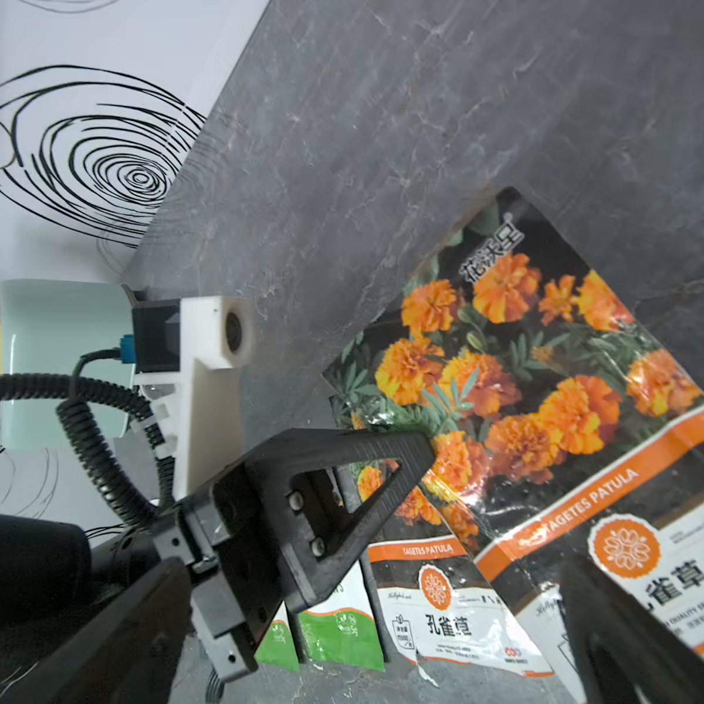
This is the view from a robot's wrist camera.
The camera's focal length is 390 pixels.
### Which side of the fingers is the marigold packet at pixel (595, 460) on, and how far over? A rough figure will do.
82 millimeters right.

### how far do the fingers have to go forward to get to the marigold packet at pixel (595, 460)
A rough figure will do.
55 millimeters.

